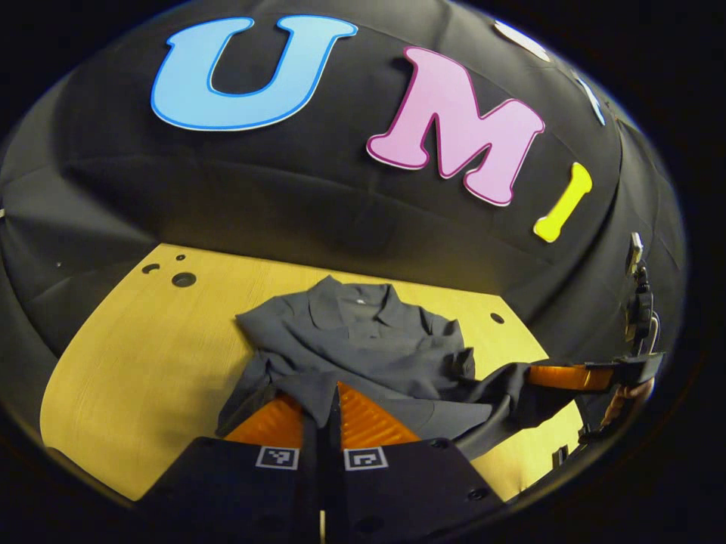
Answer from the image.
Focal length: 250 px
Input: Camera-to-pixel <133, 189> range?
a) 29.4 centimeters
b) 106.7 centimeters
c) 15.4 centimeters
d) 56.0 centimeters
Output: a) 29.4 centimeters
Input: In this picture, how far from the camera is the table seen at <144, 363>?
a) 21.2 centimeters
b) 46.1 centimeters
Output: a) 21.2 centimeters
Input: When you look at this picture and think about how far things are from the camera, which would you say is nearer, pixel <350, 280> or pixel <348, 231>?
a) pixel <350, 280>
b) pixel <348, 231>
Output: b) pixel <348, 231>
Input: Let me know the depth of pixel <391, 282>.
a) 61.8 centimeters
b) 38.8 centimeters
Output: a) 61.8 centimeters
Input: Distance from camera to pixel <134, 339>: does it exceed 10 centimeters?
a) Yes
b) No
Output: a) Yes
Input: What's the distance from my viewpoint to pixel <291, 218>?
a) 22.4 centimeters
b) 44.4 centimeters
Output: b) 44.4 centimeters
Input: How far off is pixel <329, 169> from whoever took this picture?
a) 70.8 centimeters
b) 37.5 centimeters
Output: b) 37.5 centimeters
